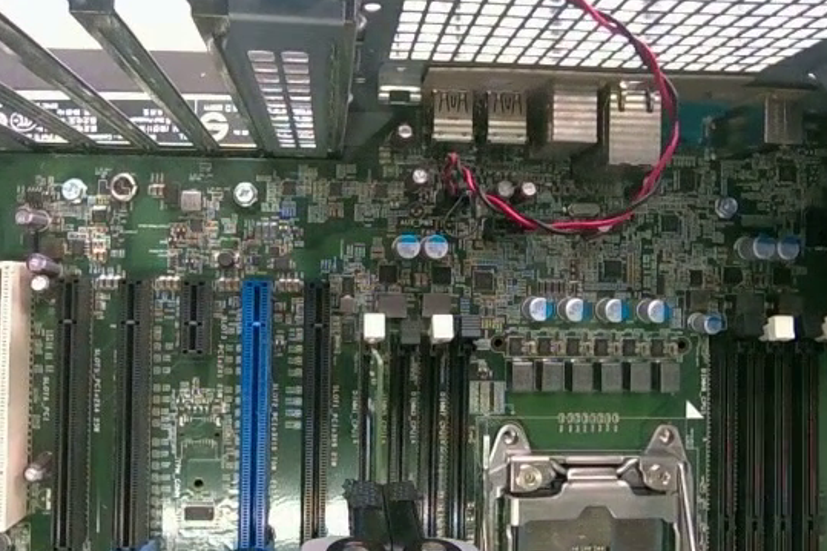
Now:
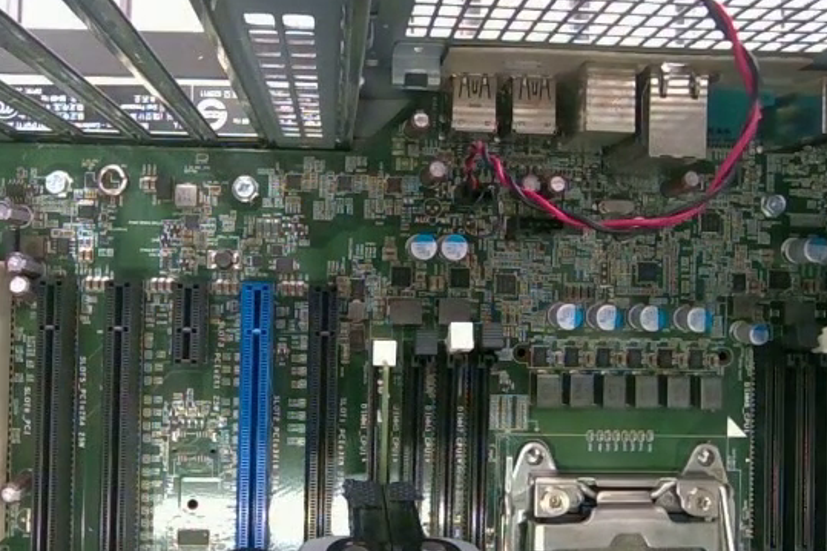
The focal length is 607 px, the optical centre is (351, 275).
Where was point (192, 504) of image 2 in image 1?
[198, 483]
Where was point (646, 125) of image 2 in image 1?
[607, 136]
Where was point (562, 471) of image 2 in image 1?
[535, 451]
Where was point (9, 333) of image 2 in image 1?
[30, 328]
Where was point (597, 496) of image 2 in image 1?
[567, 473]
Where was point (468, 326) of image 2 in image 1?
[449, 318]
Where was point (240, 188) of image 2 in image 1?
[240, 193]
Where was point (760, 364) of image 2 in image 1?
[714, 352]
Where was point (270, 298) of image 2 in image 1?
[269, 294]
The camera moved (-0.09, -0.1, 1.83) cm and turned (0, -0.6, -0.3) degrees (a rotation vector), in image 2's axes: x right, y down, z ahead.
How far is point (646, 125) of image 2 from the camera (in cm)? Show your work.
Match in image 1: (607, 136)
Lens distortion: small
Corrected for the turn = (607, 136) rotated by (0, 0.6, 0.3) degrees = (615, 137)
Disparity in x = 615 - 646 = -31 px
Pixels from centre = 615 - 351 = 264 px
Depth = (focal length * move right - pixels from centre * move ahead) / disparity = (607 * (-0.09) - 264 * 1.83) / (-31) = (-54.63 - 483.12) / (-31) = -537.75 / (-31) = 17.3 cm
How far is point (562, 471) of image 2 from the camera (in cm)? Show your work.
Match in image 1: (535, 451)
Lens distortion: small
Corrected for the turn = (535, 451) rotated by (0, 0.6, 0.3) degrees = (541, 453)
Disparity in x = 541 - 562 = -21 px
Pixels from centre = 541 - 351 = 190 px
Depth = (focal length * move right - pixels from centre * move ahead) / disparity = (607 * (-0.09) - 190 * 1.83) / (-21) = (-54.63 - 347.7) / (-21) = -402.33 / (-21) = 19.2 cm
